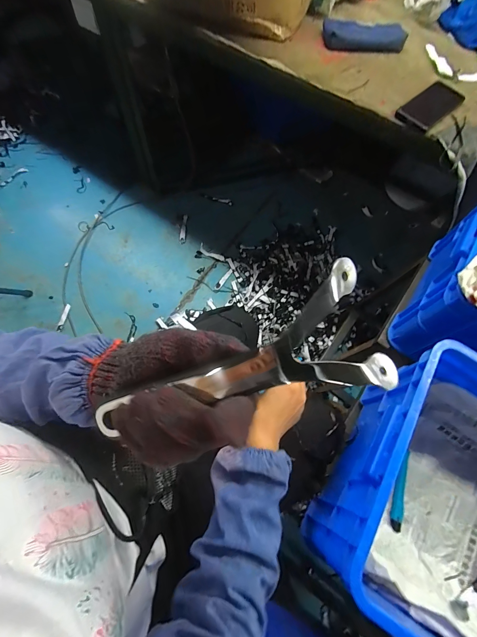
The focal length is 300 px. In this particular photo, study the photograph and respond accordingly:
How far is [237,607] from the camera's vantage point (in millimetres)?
281

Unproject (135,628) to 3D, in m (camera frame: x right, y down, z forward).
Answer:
(-0.121, 0.363, 0.349)

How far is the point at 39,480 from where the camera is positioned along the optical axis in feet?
0.788

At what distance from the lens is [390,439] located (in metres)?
0.392

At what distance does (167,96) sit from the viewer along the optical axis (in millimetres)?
1239

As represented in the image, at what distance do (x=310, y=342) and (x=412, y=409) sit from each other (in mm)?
731

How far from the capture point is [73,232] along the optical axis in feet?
4.301

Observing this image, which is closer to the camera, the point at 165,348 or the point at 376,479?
the point at 165,348

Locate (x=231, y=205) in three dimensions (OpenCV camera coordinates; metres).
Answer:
(-0.033, -0.541, 1.428)

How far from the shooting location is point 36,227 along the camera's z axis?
51.81 inches

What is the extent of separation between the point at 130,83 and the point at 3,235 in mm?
848

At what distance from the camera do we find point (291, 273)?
1243mm

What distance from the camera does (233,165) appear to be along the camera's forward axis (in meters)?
1.550

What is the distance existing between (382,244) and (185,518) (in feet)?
4.660

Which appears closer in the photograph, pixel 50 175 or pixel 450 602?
pixel 450 602

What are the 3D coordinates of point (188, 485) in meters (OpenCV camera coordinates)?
(-0.077, 0.259, 0.462)

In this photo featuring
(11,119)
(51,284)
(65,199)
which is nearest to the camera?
(51,284)

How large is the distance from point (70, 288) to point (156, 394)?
1.219 metres

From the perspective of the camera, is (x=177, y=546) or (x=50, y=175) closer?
(x=177, y=546)

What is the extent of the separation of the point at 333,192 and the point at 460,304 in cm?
119.7

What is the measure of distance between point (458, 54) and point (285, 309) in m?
0.842

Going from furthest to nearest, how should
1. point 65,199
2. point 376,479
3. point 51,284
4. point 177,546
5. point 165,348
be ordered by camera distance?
point 65,199 → point 51,284 → point 177,546 → point 376,479 → point 165,348

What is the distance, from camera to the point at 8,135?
1.494 meters
